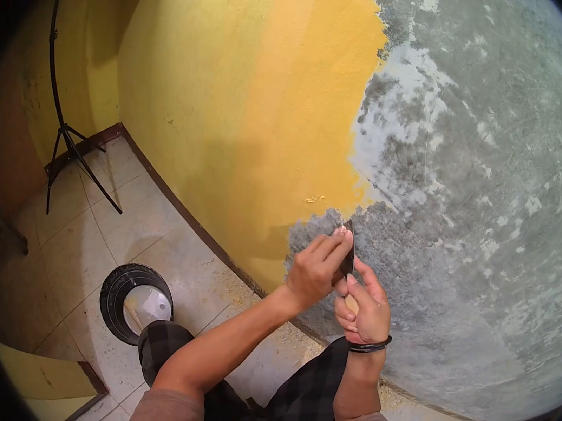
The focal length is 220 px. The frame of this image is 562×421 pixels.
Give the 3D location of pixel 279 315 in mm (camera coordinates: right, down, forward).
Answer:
(-5, 163, 307)

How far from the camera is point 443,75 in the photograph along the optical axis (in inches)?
5.72

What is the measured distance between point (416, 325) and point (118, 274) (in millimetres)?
781

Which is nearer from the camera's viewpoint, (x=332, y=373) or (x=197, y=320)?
(x=332, y=373)

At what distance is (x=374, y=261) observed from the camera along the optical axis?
34.7 cm

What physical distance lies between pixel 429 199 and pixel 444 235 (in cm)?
6.2

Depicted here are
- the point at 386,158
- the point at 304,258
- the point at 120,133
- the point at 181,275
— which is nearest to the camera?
the point at 386,158

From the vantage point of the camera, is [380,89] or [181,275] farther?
[181,275]

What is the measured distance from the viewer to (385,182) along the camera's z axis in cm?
26.5

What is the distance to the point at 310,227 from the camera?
409 mm

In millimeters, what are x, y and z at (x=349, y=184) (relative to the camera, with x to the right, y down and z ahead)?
(100, -39, 304)

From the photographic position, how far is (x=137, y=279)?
0.53m

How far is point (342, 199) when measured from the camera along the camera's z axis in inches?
12.87

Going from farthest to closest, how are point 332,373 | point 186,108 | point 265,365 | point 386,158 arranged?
point 265,365 > point 186,108 > point 332,373 > point 386,158

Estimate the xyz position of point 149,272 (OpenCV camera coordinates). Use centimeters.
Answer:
(-38.6, 17.9, 52.9)

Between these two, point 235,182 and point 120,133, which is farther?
point 120,133

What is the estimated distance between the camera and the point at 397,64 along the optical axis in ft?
0.57

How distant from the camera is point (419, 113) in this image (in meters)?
0.19

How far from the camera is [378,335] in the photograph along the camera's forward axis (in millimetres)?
235

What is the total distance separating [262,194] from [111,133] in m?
1.25

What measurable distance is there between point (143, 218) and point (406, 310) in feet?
3.28

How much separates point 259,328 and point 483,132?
392 millimetres

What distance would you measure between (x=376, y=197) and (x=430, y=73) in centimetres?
18.5
